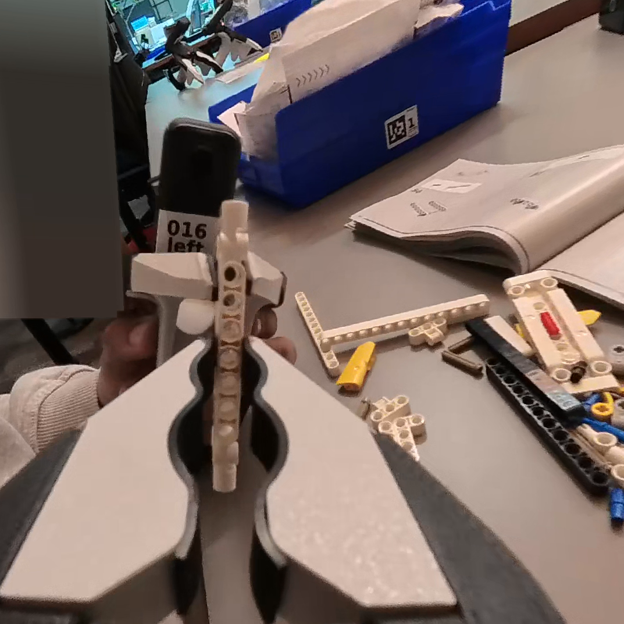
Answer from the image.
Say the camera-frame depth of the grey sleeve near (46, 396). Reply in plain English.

In this image, the depth of the grey sleeve near (46, 396) is roughly 29.4 cm.

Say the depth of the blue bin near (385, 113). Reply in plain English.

In this image, the depth of the blue bin near (385, 113) is roughly 54.2 cm.

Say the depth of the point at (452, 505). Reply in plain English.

In this image, the depth of the point at (452, 505) is roughly 8.0 cm.

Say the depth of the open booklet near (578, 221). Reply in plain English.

In this image, the depth of the open booklet near (578, 221) is roughly 33.9 cm.

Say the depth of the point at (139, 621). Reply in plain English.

In this image, the depth of the point at (139, 621) is roughly 5.9 cm.

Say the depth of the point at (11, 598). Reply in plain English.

In this image, the depth of the point at (11, 598) is roughly 5.2 cm.

